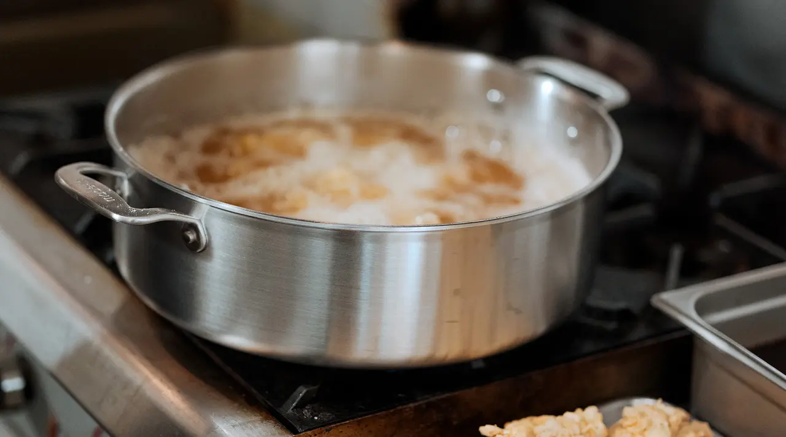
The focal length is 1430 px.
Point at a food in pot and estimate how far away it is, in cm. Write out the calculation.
Position in the image: (364, 167)
Endpoints: (134, 157), (590, 179)
Size in pixels = sqrt((590 - 134)**2 + (179 - 157)**2) = 457 px
Actual size ~ 32.3 cm
Depth = focal length * actual size / size in pixels = 1430 * 32.3 / 457 = 101.1 cm
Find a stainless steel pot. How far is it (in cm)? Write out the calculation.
Position in the image: (351, 260)
Endpoints: (56, 178), (599, 209)
Size in pixels = sqrt((599 - 56)**2 + (209 - 178)**2) = 544 px
Actual size ~ 32.2 cm
Depth = focal length * actual size / size in pixels = 1430 * 32.2 / 544 = 84.6 cm
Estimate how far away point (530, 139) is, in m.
1.049
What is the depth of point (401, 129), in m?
1.080
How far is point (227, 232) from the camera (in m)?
0.821
